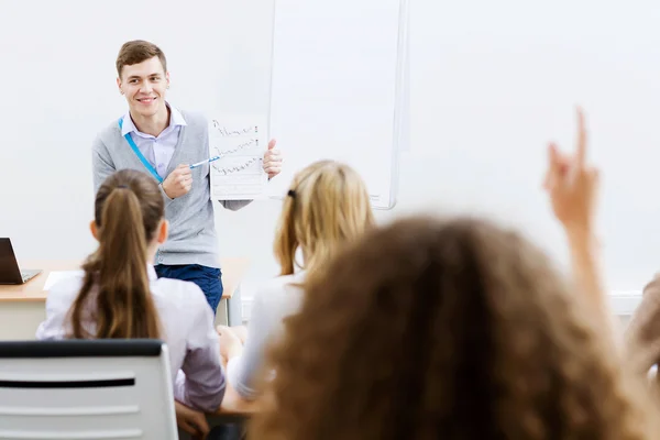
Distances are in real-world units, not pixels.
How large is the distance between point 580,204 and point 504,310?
1.80 feet

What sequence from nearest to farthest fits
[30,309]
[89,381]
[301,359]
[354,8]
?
[301,359] → [89,381] → [30,309] → [354,8]

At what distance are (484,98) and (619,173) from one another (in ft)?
2.81

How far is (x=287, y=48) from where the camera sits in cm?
364

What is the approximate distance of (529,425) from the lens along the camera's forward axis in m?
0.51

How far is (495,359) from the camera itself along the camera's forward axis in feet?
1.69

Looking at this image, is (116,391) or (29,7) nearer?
(116,391)

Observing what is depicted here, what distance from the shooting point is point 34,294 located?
8.71 feet

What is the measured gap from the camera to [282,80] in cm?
364

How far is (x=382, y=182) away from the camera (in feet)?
11.6

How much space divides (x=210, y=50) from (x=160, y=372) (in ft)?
8.95

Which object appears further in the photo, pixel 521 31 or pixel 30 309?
pixel 521 31

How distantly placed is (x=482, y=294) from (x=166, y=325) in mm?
1359

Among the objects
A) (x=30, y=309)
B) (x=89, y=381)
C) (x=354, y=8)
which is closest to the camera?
(x=89, y=381)

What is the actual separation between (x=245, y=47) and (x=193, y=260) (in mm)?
1441

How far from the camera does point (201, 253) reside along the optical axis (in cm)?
296

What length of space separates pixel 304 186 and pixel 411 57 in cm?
226

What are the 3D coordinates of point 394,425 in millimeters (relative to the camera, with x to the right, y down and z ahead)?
(46, 147, 531)

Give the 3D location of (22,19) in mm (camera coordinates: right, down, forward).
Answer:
(-1631, -1065, 3932)

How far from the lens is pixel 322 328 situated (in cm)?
56

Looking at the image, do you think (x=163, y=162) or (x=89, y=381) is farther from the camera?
(x=163, y=162)

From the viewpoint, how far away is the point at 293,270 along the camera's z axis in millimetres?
1872

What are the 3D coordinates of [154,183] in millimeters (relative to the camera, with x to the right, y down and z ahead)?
(-463, -97, 1954)
